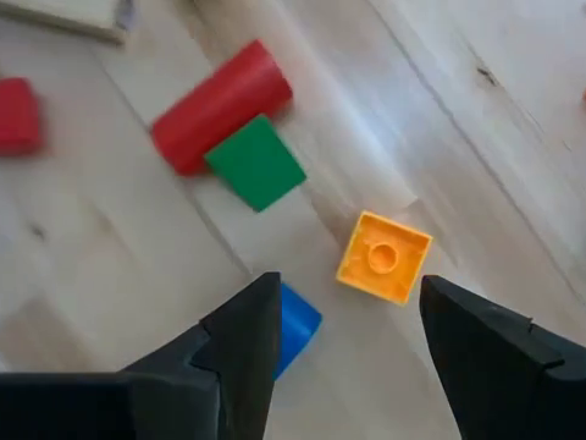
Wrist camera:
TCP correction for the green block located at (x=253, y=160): Left by 4 centimetres, then up by 2 centimetres
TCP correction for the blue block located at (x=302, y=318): Left by 2 centimetres, then down by 5 centimetres
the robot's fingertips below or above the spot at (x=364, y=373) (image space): Above
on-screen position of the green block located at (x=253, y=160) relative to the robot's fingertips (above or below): Above
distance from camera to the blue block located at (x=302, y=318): 17 centimetres
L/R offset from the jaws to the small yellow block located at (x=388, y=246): Right by 2 centimetres
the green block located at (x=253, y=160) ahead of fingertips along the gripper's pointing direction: 8 centimetres
